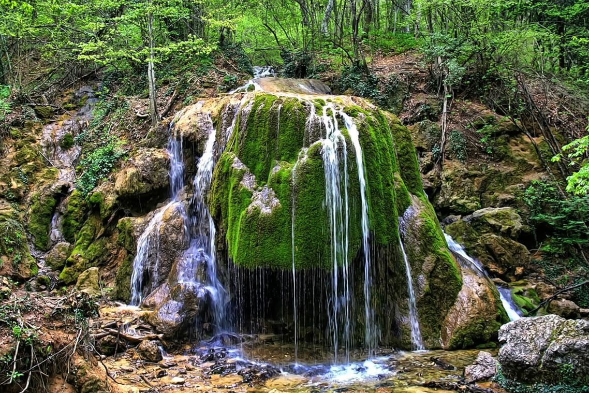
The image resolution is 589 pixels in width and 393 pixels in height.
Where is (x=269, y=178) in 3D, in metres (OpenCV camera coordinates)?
(-0.49, -0.34, 7.07)

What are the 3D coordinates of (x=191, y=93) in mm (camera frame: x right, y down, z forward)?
(-3792, -3782, 13472)

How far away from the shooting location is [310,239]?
6437mm

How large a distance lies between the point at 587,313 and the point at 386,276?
14.3 feet

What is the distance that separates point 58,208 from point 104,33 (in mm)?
8725

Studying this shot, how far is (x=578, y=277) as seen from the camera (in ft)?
28.2

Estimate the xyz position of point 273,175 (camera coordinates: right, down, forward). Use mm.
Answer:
(-413, -398, 7016)

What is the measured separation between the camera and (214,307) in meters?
7.56

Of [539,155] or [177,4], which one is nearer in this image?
[539,155]

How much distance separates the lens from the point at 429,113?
12627 mm

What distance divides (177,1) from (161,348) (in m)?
11.5

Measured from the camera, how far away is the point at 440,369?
18.6 ft

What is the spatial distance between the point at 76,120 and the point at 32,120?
140 centimetres

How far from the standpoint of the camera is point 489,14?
13.1m

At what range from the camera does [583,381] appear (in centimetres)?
451

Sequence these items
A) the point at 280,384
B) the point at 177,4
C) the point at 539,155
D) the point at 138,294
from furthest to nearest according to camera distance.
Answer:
the point at 177,4
the point at 539,155
the point at 138,294
the point at 280,384

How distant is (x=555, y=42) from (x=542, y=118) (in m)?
4.49

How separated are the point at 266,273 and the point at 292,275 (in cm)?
50

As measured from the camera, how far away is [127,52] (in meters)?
12.6

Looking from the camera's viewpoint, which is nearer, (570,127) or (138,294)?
(138,294)

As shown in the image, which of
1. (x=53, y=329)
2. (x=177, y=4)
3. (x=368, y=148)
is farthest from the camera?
(x=177, y=4)

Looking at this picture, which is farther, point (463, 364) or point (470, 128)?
point (470, 128)

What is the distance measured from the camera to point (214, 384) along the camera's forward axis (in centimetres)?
528
